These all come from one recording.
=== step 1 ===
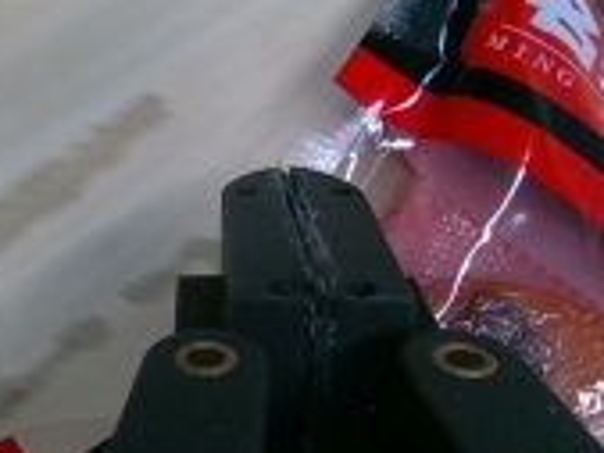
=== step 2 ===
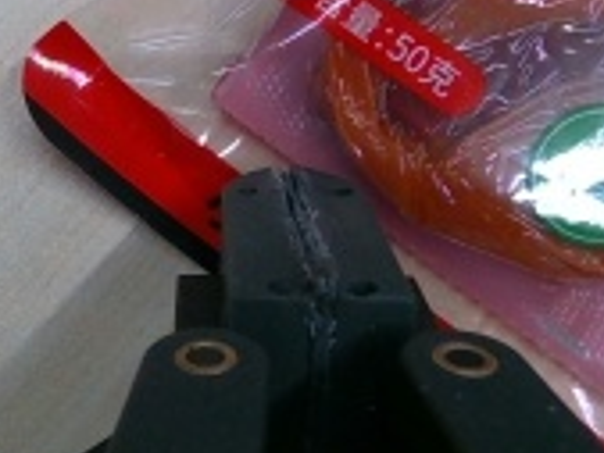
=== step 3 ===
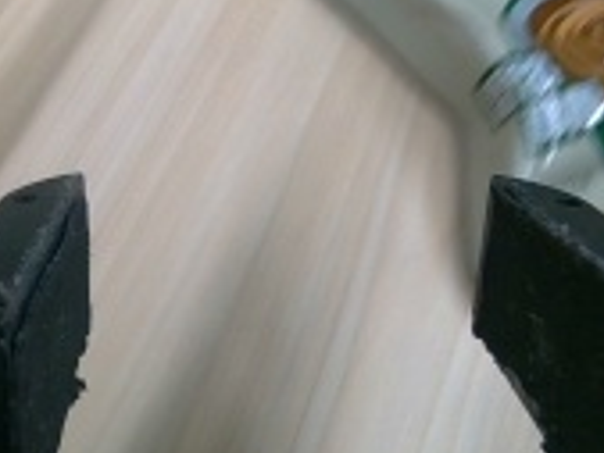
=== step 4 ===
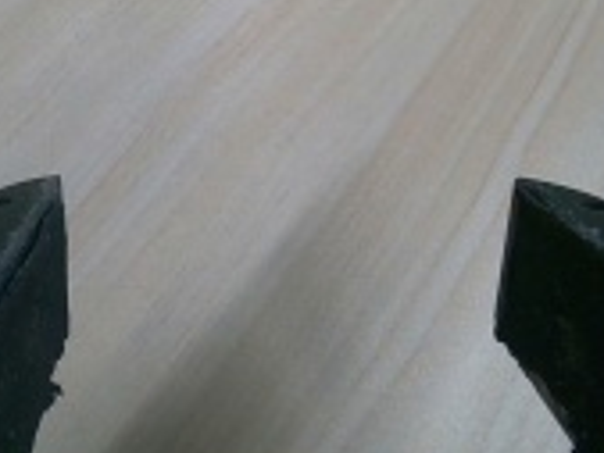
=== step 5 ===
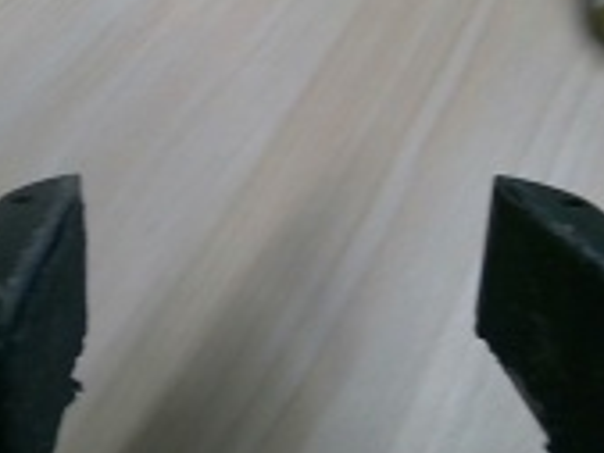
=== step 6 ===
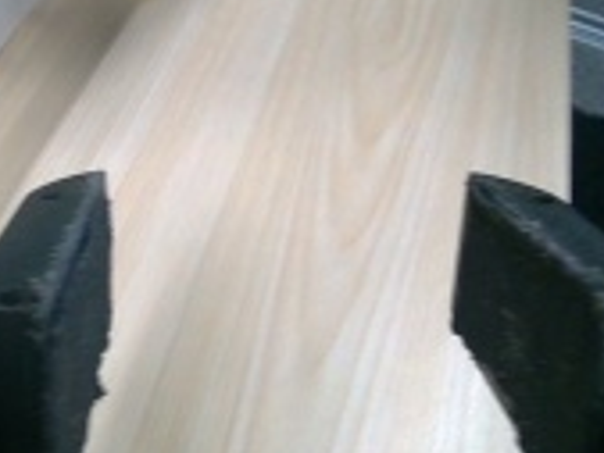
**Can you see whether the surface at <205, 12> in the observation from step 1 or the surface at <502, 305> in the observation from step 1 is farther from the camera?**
The surface at <205, 12> in the observation from step 1

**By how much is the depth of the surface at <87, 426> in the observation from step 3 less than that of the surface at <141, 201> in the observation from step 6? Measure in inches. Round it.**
3 inches

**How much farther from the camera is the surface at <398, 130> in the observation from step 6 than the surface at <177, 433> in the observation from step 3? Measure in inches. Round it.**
4 inches

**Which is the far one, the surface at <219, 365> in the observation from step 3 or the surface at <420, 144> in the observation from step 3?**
The surface at <420, 144> in the observation from step 3

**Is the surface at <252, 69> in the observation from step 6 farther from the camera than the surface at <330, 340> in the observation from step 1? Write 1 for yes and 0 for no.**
1

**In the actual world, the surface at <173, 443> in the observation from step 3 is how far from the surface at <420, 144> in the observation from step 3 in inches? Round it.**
Around 3 inches

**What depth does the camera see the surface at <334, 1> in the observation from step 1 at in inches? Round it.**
Around 6 inches

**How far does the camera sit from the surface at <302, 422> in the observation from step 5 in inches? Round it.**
Around 5 inches

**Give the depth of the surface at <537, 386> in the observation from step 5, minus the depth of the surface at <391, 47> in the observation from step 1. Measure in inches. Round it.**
-1 inch

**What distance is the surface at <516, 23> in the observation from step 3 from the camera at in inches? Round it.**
Around 7 inches

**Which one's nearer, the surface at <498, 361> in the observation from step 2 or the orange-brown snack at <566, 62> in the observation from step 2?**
The surface at <498, 361> in the observation from step 2

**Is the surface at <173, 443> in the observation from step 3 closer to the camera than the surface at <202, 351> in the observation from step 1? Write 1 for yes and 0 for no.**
0

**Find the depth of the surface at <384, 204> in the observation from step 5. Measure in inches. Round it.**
Around 6 inches

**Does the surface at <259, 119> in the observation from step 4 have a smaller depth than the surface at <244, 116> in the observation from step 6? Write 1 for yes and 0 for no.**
1

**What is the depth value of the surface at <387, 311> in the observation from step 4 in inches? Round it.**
Around 6 inches

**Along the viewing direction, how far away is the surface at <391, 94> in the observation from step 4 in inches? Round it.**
Around 7 inches

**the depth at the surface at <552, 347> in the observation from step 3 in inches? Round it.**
Around 4 inches

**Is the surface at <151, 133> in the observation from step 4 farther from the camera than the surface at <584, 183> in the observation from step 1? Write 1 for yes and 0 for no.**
1

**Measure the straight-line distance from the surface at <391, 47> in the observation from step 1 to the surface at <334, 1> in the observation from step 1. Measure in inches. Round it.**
Around 1 inch

